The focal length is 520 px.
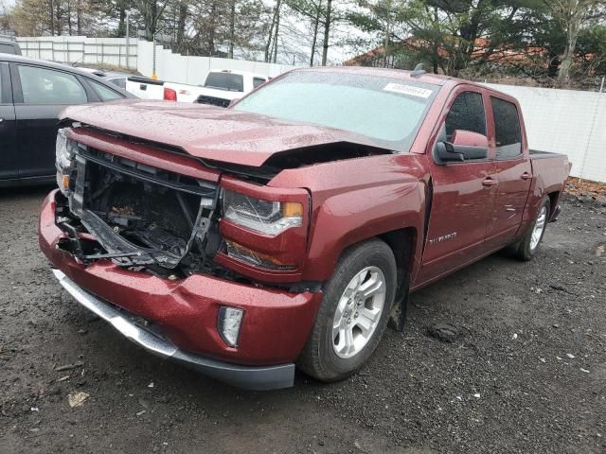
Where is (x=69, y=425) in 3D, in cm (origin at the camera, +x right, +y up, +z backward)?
(-110, -94, -245)

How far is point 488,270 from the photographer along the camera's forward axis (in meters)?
5.64

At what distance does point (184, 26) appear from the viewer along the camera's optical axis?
141 ft

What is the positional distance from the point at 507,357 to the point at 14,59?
5717 mm

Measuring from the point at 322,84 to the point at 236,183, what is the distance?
6.76ft

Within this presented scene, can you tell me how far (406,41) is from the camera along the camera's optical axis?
2380cm

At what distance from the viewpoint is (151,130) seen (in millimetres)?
2551

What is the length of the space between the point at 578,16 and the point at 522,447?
60.4 ft

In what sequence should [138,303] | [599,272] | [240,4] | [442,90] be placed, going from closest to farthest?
1. [138,303]
2. [442,90]
3. [599,272]
4. [240,4]

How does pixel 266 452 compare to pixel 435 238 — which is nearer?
pixel 266 452

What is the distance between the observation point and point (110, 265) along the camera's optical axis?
8.47 ft

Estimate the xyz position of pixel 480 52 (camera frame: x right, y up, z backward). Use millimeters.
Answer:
(8078, 7949, -23547)

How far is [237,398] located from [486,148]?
2291 mm

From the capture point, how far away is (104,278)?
252 centimetres

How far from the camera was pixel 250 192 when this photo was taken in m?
2.29

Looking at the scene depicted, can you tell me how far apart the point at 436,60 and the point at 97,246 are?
2361 centimetres

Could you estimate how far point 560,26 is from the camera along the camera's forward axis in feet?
67.5

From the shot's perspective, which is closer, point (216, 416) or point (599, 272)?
point (216, 416)

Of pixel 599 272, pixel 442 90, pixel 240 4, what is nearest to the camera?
pixel 442 90

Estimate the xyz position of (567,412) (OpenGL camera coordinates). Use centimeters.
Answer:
(156, -110, -306)

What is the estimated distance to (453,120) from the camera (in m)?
3.74

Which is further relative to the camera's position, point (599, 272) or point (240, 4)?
point (240, 4)

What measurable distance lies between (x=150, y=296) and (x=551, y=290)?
4317 millimetres
